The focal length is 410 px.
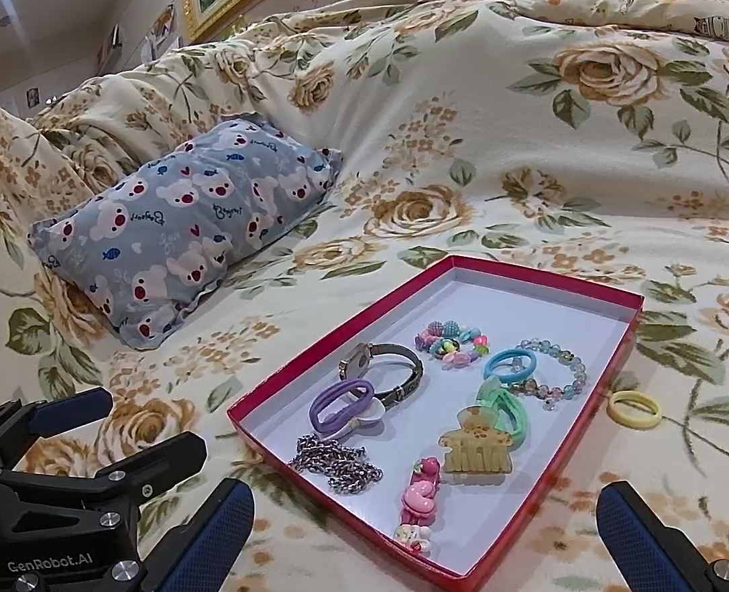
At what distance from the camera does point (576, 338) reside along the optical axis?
0.31 metres

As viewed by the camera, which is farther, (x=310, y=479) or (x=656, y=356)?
(x=656, y=356)

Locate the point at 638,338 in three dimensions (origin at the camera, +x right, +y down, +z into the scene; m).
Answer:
(0.236, 0.030, 0.300)

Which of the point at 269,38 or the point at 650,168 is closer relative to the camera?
the point at 650,168

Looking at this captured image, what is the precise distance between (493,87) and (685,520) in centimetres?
64.3

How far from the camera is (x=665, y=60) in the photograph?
42.6 centimetres

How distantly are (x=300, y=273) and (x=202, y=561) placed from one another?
0.59m

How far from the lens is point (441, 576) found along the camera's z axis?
0.473 ft

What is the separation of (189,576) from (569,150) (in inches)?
25.47

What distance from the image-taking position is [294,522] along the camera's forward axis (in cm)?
20.4

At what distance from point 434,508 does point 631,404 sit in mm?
154

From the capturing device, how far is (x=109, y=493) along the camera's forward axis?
0.11m

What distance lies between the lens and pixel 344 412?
276 millimetres

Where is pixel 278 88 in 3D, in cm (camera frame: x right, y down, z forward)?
(-21.9, -50.8, 90.1)

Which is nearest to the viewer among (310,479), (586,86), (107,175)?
(310,479)

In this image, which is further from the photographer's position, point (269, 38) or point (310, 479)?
point (269, 38)

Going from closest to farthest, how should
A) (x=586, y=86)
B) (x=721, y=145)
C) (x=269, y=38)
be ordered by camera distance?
(x=721, y=145) → (x=586, y=86) → (x=269, y=38)

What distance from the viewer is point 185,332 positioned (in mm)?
571

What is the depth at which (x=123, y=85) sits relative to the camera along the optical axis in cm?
72.9

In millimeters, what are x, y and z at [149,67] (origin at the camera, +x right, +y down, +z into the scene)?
(-534, -573, 798)

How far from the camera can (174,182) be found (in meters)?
0.65

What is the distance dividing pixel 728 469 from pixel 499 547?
15.2 cm

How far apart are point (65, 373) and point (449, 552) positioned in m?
0.58
